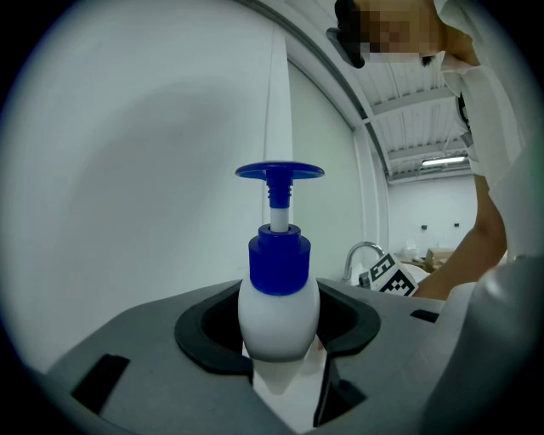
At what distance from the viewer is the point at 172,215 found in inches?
6.50

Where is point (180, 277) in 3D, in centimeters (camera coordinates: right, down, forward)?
(-14.7, 9.6, 16.5)

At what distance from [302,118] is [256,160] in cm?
70.5

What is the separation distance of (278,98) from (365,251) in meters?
1.705

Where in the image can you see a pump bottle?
(279, 296)

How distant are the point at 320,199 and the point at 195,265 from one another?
0.714 meters

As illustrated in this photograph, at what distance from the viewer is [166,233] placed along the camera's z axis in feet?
0.519

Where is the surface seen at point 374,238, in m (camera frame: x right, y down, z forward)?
(1.207, 0.264, 1.306)

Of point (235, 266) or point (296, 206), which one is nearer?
point (235, 266)

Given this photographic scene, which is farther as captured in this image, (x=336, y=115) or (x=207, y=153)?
(x=336, y=115)

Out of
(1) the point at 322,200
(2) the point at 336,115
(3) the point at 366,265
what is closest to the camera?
(1) the point at 322,200

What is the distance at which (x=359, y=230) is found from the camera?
125.7 centimetres

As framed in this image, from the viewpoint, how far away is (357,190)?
1.295m

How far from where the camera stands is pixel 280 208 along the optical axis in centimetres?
6.4

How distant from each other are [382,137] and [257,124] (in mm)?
2751

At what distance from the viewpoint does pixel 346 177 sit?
1080 mm

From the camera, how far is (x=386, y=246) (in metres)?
2.053

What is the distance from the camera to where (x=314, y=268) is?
2.156 feet
